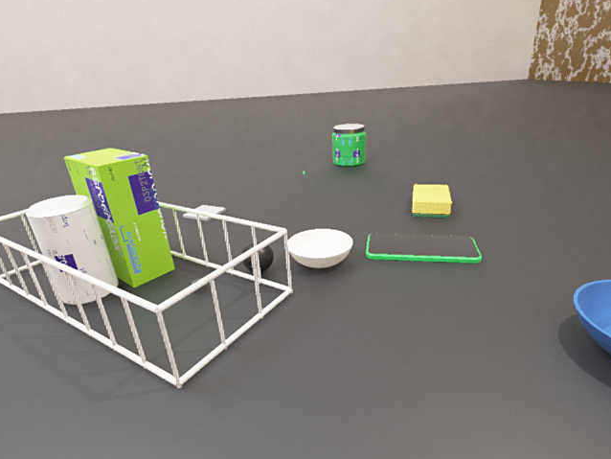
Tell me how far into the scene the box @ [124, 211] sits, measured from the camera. 45.6 centimeters.
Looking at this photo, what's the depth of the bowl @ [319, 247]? Close to 54.6 centimeters.
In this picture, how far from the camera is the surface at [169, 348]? About 30.6 centimeters from the camera.
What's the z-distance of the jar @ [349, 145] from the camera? Close to 96.8 centimeters.
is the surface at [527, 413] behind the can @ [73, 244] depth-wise No
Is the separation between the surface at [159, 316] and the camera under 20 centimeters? No
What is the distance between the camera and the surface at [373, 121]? The depth is 175.8 centimeters.
